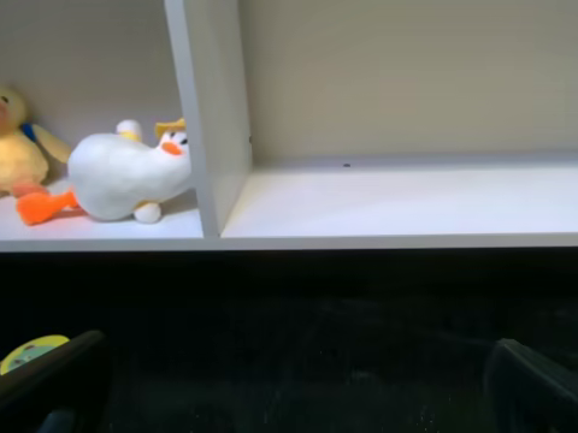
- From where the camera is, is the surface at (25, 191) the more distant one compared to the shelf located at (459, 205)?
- Yep
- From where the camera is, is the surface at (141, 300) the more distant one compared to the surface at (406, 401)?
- Yep
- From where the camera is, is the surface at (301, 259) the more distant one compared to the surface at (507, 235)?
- Yep
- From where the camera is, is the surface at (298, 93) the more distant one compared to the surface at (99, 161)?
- Yep
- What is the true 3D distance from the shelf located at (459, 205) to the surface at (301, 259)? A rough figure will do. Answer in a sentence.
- That's roughly 6 inches.
